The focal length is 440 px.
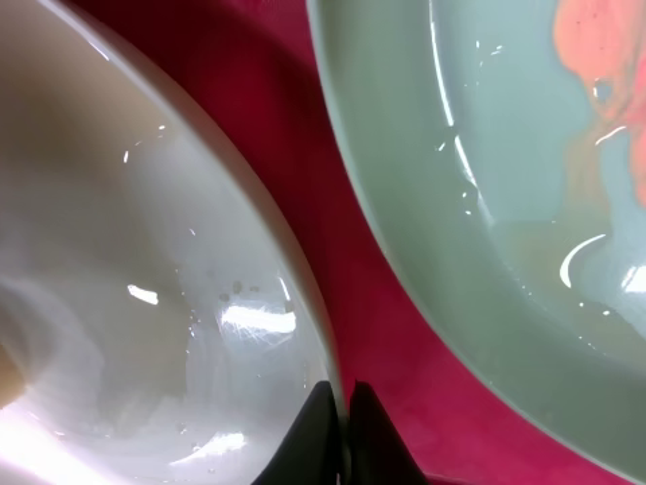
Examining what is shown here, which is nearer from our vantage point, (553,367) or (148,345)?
(553,367)

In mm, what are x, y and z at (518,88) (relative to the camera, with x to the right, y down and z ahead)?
(31, -24, 67)

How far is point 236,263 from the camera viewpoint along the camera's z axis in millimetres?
93

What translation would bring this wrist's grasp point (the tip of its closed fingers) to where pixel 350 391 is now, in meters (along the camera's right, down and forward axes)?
(0.003, 0.005, 0.022)

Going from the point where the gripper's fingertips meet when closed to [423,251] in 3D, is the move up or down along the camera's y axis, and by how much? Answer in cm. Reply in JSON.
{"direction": "up", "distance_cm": 3.3}

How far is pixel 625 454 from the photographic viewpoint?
81 mm

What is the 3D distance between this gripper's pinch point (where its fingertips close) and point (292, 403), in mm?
16

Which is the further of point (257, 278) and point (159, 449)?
point (159, 449)

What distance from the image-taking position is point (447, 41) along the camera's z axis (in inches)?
2.60

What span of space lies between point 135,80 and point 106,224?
0.106 ft

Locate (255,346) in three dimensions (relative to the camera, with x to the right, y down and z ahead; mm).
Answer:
(-15, 24, 101)

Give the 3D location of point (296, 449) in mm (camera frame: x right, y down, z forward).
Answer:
(-4, 30, 64)

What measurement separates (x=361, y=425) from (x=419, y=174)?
4.3 cm

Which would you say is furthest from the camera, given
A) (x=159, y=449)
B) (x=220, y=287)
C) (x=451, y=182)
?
(x=159, y=449)

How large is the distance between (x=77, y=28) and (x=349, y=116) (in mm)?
51

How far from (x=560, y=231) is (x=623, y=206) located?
1.1 cm

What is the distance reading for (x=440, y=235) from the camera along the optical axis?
0.08m

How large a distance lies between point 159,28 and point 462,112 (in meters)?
0.06

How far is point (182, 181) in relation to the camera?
0.287 feet

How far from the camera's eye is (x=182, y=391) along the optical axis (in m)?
0.11

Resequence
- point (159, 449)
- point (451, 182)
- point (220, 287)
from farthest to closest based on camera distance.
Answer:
point (159, 449), point (220, 287), point (451, 182)

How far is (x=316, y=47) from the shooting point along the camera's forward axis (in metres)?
0.07

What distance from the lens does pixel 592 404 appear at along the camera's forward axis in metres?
0.08

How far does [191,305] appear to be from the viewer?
100mm

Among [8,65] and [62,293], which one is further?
[62,293]

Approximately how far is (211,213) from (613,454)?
9.1 cm

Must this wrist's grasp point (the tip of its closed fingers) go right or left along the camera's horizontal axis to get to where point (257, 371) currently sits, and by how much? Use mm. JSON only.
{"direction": "left", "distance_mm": 20}
